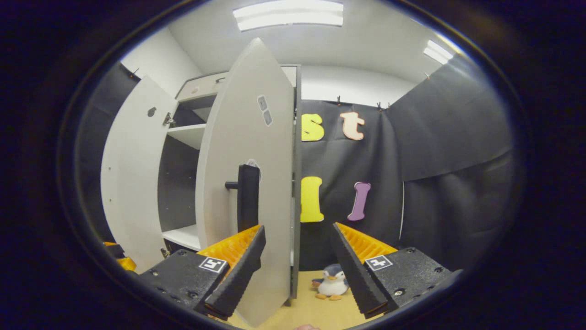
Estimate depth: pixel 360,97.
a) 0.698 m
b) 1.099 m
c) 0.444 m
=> b
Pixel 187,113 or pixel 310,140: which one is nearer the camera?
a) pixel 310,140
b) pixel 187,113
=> b
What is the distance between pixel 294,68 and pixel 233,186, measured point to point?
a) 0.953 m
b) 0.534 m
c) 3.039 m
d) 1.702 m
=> b
